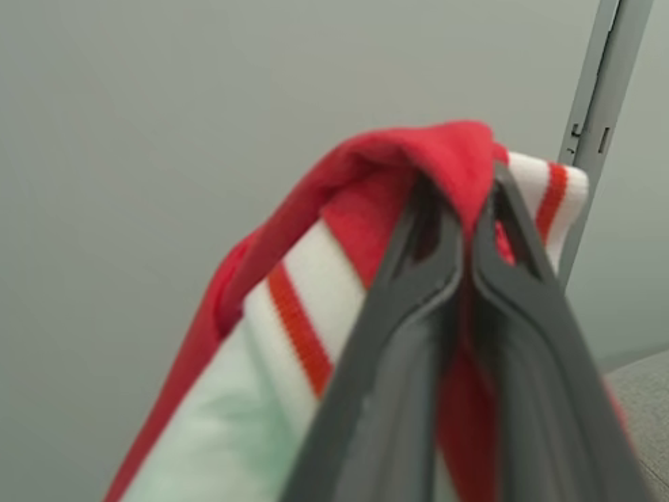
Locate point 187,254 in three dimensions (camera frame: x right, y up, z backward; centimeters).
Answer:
(-12.6, -0.1, -61.9)

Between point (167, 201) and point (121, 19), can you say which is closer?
point (121, 19)

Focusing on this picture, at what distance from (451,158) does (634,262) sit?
91.7cm

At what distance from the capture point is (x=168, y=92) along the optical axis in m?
0.540

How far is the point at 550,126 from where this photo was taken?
72.7 centimetres

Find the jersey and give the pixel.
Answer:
(335, 220)

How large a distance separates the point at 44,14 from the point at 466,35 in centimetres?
36.6

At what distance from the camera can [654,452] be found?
494 mm

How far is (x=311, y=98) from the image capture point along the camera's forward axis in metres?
0.591

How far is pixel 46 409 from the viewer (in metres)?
0.638

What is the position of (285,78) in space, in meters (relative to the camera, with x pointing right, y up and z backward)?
(-0.042, 0.150, -0.572)

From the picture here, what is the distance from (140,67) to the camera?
52.2 cm

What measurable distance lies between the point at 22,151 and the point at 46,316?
146mm

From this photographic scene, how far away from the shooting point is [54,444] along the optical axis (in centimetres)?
65.7

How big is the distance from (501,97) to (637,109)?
220 millimetres

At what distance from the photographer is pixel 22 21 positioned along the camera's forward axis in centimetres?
47.5
